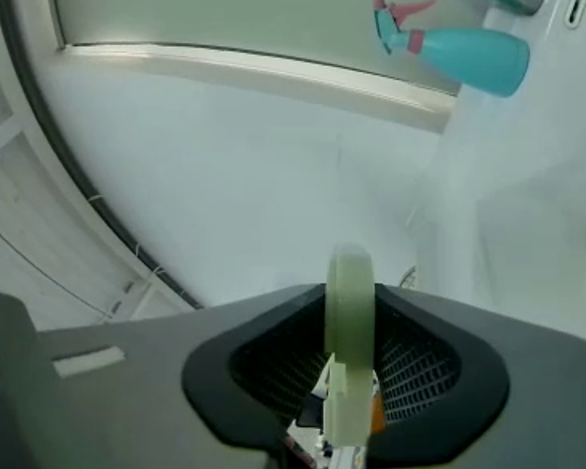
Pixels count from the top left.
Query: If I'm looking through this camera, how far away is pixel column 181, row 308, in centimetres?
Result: approximately 316.9 cm
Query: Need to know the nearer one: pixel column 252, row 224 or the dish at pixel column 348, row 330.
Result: the dish at pixel column 348, row 330
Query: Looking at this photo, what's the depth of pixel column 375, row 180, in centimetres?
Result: approximately 50.2 cm
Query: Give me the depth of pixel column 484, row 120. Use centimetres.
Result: approximately 25.4 cm
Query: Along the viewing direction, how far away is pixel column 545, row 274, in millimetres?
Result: approximately 131 mm
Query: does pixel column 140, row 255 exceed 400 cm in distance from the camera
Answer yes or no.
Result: no
